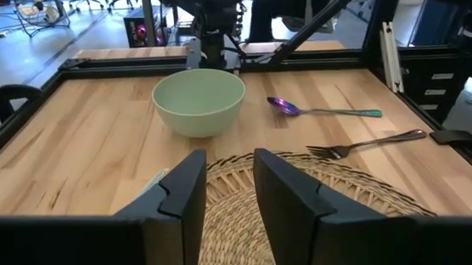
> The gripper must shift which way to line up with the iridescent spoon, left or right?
That's right.
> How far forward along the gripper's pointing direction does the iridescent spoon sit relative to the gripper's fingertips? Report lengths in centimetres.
Something like 38.5 cm.
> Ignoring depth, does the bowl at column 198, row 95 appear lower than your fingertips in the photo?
No.
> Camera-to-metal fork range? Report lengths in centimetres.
41.3 cm or so.
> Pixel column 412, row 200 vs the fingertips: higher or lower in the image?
In the image, pixel column 412, row 200 appears lower than the fingertips.
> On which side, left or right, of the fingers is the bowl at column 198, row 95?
For the bowl, it's left.
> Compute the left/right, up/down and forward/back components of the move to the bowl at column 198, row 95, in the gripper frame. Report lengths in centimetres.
You'd move 2.7 cm left, 8.8 cm down and 40.4 cm forward.
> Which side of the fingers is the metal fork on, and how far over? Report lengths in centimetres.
For the metal fork: 18.4 cm right.
